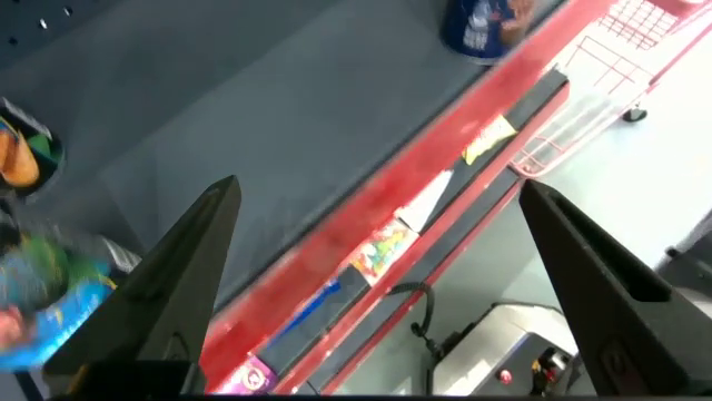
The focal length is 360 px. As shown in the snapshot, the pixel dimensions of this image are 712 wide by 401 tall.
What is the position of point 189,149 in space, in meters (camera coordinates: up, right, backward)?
(0.039, -0.117, -0.259)

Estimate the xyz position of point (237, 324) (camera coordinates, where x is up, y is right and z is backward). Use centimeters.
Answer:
(-7.0, -6.7, -21.0)

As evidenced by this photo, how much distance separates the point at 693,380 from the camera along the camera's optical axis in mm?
63

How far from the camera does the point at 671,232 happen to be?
1.19 meters

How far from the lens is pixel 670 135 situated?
4.328 feet

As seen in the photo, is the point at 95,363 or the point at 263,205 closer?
the point at 95,363

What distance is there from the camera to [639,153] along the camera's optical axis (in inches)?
50.79

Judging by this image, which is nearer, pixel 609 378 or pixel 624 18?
pixel 609 378

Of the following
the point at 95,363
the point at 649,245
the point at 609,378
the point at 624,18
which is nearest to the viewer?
the point at 95,363

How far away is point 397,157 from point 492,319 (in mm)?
785

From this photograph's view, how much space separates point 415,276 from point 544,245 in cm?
93.2

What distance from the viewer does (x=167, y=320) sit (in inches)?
2.87

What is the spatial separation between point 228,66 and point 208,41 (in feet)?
0.12

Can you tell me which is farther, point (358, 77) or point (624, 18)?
point (624, 18)

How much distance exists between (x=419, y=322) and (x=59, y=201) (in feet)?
3.21

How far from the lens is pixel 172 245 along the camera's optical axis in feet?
0.29

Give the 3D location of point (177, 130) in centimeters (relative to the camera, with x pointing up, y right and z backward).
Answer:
(5.4, -13.0, -26.7)

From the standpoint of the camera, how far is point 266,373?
553 mm

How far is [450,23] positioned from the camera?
11.04 inches

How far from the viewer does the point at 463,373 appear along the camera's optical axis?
84.2cm

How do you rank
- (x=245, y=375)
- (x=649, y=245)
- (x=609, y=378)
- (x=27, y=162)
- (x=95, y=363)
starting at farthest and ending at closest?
(x=649, y=245)
(x=245, y=375)
(x=27, y=162)
(x=609, y=378)
(x=95, y=363)

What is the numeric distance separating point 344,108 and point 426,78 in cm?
6.9

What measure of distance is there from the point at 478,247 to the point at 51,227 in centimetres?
118.1
